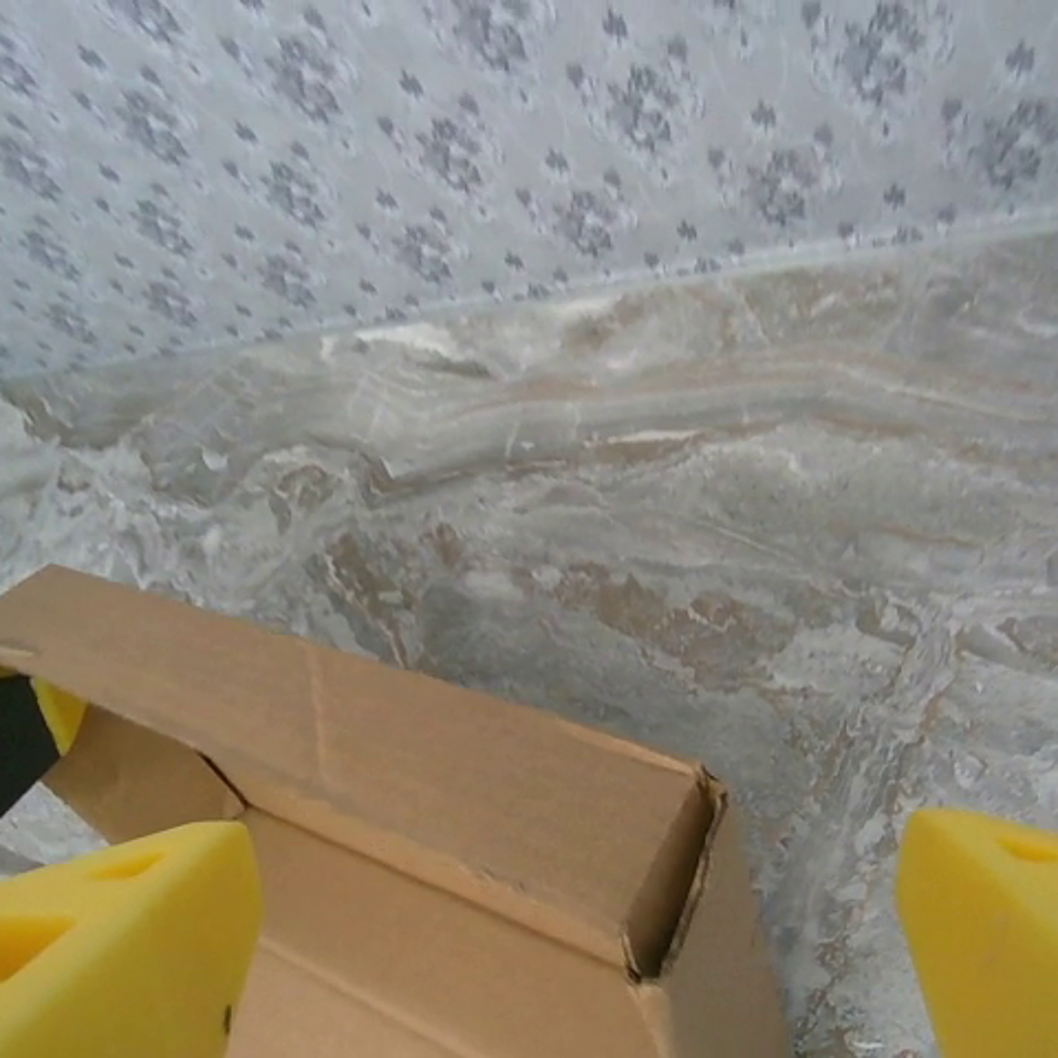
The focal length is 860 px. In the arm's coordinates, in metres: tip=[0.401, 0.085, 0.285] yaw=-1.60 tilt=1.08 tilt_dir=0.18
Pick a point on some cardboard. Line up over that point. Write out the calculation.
Cardboard: pixel (503, 880)
Where the gripper would land: (857, 1026)
Error right in the picture ≈ -0.045 m
Error up in the picture ≈ 0.017 m
Picture right, in the arm's axes = (cos(yaw), sin(yaw)) = (cos(-1.60), sin(-1.60)) = (-0.029, -1.000)
Picture up, in the arm's axes = (-sin(yaw), cos(yaw)) = (1.000, -0.029)
Move = error right * picture right + error up * picture up = -0.045 * (-0.029, -1.000) + 0.017 * (1.000, -0.029) = (0.018, 0.045) m
Target = tip + move = (0.401, 0.085) + (0.018, 0.045) = (0.419, 0.130) m
Distance to move = sqrt(0.018^2 + 0.045^2) = 0.048 m
Already lined up (within 0.02 m)? 0.048 >= 0.02, so no
